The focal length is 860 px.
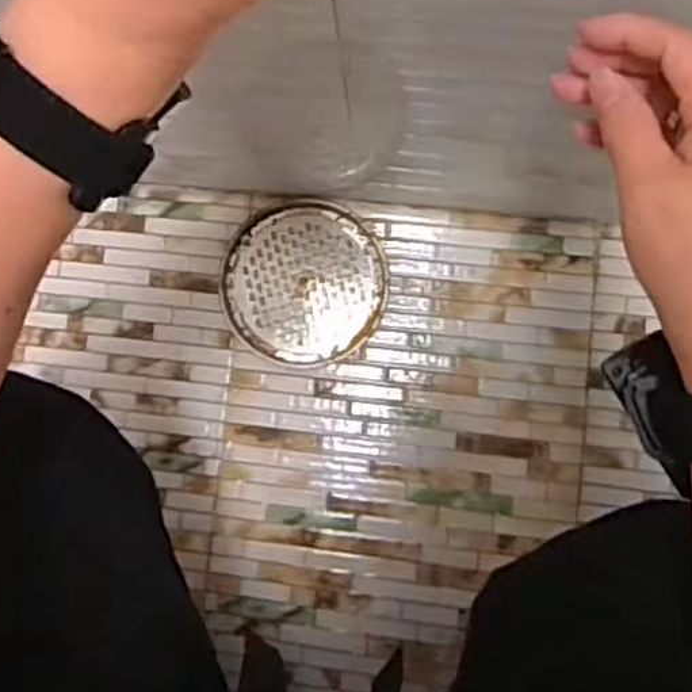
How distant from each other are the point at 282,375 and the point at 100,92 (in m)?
0.51

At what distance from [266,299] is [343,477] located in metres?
0.17

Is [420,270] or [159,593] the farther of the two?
[420,270]

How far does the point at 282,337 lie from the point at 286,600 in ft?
0.72

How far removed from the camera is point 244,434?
0.75 m

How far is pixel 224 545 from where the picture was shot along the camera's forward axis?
744 mm

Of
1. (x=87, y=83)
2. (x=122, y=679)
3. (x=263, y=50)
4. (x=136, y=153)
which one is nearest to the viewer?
(x=87, y=83)

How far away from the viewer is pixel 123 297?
29.81 inches

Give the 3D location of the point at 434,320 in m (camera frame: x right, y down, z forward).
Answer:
(0.075, -0.022, 0.745)

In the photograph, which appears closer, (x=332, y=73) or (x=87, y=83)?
(x=87, y=83)

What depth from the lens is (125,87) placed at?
256 mm

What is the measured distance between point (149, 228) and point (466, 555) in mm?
392

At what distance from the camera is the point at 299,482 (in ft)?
2.45

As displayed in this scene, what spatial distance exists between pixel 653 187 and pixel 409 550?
1.584ft

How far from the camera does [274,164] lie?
29.42 inches

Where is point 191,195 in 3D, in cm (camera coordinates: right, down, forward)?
(-13.9, -13.5, 76.2)

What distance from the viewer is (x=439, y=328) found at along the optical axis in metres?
0.74

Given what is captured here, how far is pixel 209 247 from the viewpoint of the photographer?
75.0 centimetres

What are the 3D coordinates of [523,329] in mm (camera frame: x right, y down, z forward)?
(149, -14, 737)

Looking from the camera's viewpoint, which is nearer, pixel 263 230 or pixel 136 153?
pixel 136 153

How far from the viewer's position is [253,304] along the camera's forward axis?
0.75 m

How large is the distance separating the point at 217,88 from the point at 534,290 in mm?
326

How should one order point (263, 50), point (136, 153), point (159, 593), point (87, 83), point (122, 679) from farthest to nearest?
point (263, 50), point (159, 593), point (122, 679), point (136, 153), point (87, 83)
